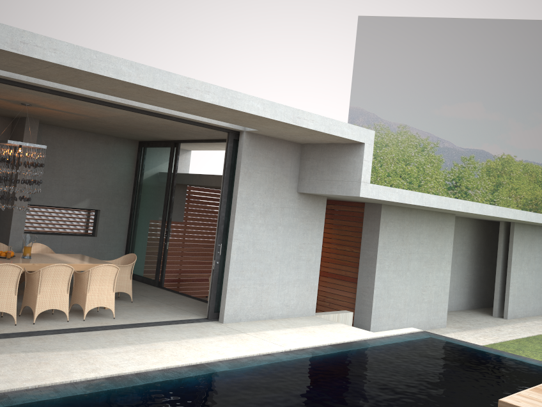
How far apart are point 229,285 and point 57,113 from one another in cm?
429

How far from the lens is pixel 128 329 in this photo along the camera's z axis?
860cm

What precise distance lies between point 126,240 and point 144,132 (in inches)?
128

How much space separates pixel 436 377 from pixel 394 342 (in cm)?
191

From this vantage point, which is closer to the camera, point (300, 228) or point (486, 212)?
point (300, 228)

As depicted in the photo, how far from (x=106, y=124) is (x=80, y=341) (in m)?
4.73

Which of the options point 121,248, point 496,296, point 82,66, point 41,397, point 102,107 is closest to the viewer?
point 41,397

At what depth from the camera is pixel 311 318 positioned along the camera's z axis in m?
10.9

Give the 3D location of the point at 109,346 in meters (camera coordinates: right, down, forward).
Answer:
(-2.10, 1.85, 7.56)

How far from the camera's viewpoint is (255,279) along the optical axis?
1007 centimetres

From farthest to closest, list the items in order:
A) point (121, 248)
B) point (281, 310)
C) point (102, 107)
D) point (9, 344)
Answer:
1. point (121, 248)
2. point (281, 310)
3. point (102, 107)
4. point (9, 344)

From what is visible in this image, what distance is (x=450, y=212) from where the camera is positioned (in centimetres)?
1405

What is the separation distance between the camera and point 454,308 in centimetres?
1799

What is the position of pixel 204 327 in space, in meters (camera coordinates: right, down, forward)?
(-1.06, 1.97, 9.18)

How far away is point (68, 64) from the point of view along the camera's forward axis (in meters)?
6.00

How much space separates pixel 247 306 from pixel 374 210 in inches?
163

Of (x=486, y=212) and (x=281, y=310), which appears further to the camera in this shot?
(x=486, y=212)

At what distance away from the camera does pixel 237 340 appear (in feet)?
28.2

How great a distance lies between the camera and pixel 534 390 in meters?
6.54

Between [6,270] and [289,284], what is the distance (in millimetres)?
4871

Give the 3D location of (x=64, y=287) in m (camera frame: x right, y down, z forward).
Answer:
(-3.04, 1.23, 8.54)

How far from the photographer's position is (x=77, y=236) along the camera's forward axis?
12835mm

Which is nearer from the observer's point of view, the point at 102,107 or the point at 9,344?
the point at 9,344
